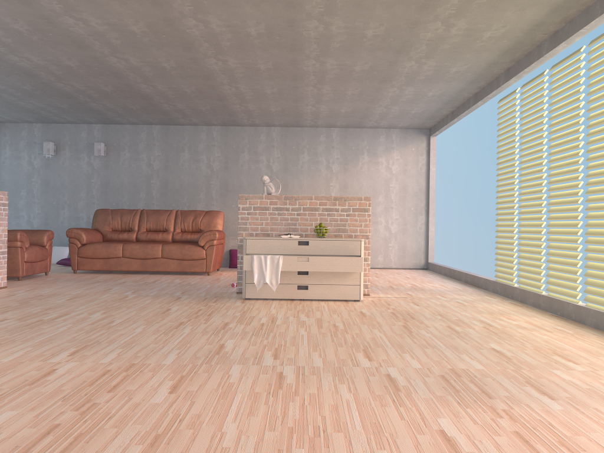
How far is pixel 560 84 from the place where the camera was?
4.58 metres

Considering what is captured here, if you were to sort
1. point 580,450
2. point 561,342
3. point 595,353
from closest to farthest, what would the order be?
point 580,450
point 595,353
point 561,342

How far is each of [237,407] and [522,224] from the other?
4154mm

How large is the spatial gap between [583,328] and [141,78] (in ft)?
17.4

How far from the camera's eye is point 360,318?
165 inches

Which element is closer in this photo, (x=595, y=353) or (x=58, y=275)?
(x=595, y=353)

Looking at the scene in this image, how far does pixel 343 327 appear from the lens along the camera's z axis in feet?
12.4

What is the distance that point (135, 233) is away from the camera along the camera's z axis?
8.12m

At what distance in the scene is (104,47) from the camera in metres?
5.18

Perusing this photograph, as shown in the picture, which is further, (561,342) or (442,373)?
(561,342)

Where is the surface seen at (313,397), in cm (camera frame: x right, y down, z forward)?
(5, 73, 223)

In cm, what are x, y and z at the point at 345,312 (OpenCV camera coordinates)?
(37, 73, 444)

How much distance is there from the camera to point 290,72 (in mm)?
5943

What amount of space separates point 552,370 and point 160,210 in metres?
6.71

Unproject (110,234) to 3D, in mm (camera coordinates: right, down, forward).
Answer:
(-2969, 123, 8088)

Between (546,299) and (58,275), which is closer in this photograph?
(546,299)

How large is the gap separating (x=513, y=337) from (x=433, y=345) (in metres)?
0.66

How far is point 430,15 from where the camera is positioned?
4281mm

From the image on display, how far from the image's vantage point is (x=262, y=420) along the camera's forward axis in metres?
1.95

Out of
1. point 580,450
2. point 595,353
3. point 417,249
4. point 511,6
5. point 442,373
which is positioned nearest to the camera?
point 580,450

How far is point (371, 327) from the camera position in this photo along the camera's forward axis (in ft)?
12.5

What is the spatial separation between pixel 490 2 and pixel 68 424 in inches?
156

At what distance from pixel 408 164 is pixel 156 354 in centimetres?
707
